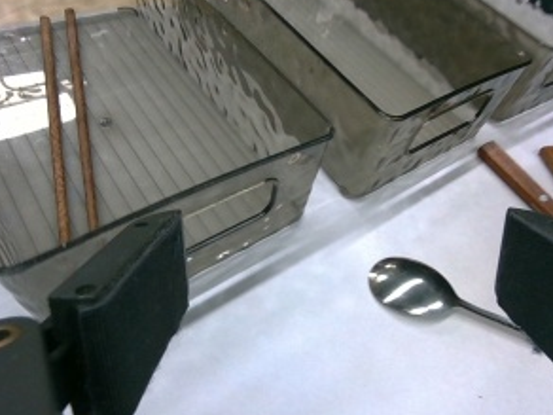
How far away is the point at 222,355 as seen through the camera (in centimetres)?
20.7

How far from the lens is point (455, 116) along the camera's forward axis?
283 mm

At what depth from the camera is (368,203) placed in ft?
0.910

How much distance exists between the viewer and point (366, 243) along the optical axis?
10.17 inches

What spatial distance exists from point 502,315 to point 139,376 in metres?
0.233

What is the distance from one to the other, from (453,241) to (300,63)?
6.10 inches

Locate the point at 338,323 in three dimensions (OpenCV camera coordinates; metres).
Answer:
(0.034, 0.064, 0.225)

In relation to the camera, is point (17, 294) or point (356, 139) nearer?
point (17, 294)

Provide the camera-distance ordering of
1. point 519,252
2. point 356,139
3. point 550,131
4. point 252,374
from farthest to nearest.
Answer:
point 550,131
point 356,139
point 252,374
point 519,252

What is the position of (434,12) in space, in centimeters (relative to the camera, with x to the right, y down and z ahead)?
(13.5, -16.7, 33.9)

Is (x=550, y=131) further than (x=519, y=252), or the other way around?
(x=550, y=131)

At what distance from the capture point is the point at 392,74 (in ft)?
1.216

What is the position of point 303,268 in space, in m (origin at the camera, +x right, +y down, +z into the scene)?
(0.017, 0.036, 0.242)

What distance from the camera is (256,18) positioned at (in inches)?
10.98

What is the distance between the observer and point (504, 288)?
92 millimetres

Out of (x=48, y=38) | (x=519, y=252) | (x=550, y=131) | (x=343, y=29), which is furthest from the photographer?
(x=343, y=29)

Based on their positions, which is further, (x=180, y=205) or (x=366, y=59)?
(x=366, y=59)

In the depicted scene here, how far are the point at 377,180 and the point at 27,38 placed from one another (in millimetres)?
283

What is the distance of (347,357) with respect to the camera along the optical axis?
214mm

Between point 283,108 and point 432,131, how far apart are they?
0.109 metres

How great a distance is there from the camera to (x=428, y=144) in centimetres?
27.6

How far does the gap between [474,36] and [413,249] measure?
0.594ft

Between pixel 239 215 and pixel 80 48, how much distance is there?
19.6cm
